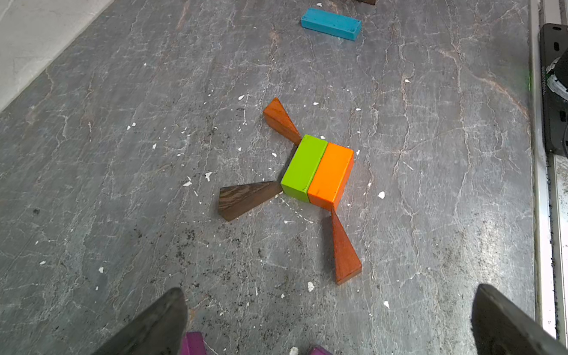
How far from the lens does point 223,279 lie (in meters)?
0.31

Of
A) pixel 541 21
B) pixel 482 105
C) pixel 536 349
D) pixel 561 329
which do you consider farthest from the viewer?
pixel 541 21

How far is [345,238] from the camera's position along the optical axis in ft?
0.87

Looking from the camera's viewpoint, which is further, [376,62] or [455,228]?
[376,62]

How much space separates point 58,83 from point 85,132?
0.12m

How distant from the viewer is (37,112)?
1.511ft

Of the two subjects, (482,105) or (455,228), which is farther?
(482,105)

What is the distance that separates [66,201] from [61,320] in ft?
0.41

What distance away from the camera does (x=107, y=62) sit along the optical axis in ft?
1.58

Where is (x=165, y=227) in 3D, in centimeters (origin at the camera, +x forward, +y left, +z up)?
(34.5, 12.4, -4.8)

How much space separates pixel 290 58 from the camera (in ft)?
1.35

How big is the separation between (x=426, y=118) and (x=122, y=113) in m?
0.41

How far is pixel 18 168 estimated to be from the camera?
1.390ft

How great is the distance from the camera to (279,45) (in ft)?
1.40

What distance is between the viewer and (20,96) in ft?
1.58

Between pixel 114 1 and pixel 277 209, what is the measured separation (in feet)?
1.66

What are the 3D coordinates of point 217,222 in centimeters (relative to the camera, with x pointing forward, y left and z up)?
(33.3, 6.8, -4.3)

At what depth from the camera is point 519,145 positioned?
0.940 ft

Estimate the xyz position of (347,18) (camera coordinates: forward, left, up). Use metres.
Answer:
(0.401, -0.096, 0.225)

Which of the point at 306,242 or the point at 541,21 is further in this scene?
the point at 541,21

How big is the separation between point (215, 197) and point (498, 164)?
0.32 metres

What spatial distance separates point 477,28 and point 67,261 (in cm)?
58.0

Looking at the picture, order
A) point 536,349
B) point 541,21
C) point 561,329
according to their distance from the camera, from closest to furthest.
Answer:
1. point 536,349
2. point 561,329
3. point 541,21
